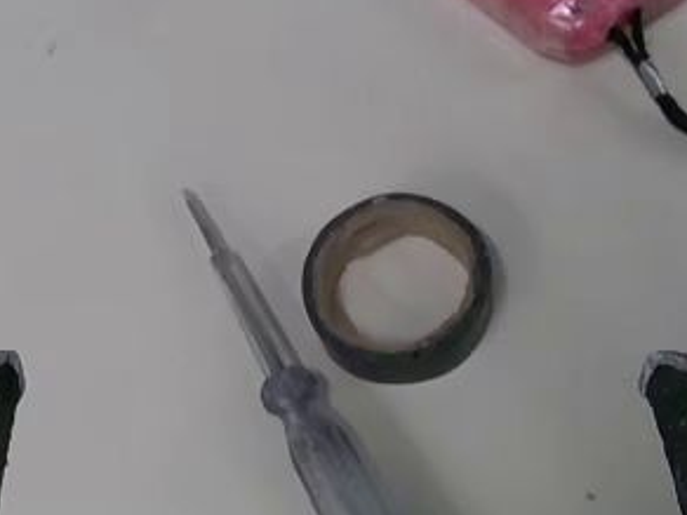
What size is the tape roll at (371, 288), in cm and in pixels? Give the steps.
True size ≈ 4.2 cm
Endpoints: (304, 288), (492, 288)
Size in the image = 492 - 304 = 188 px
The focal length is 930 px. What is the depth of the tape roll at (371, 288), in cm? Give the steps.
Depth = focal length × true size / size in the image = 930 × 4.2 / 188 = 20.8 cm
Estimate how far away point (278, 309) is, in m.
0.223
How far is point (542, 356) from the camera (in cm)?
19.9
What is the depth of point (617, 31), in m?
0.220
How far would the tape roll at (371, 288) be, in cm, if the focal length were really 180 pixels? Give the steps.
Depth = focal length × true size / size in the image = 180 × 4.2 / 188 = 4.0 cm
